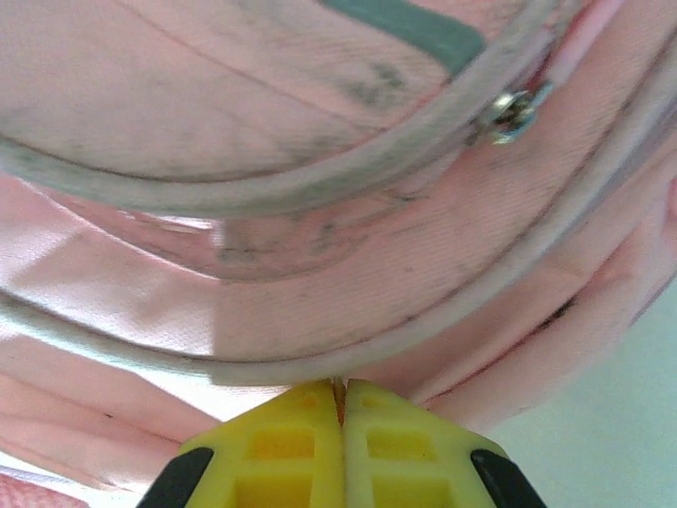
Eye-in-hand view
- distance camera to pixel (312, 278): 89 millimetres
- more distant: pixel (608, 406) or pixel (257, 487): Pixel (608, 406)
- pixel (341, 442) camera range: 65 millimetres
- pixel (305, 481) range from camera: 58 millimetres
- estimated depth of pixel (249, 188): 76 millimetres
